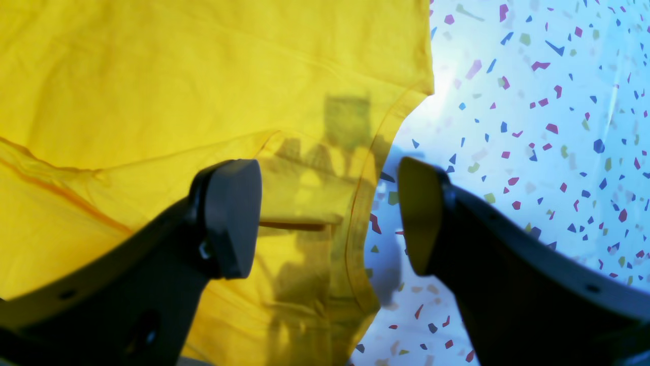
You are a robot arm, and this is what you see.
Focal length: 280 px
The spot at (320, 258) appears at a camera distance of 23.8 cm.
The spot at (390, 126) appears at a camera distance of 24.1 cm.
The spot at (391, 165) appears at a camera distance of 24.4 cm.
The spot at (226, 61) appears at a camera distance of 21.5 cm.
The spot at (359, 273) appears at a camera distance of 24.4 cm.
The spot at (39, 126) appears at a camera distance of 19.9 cm.
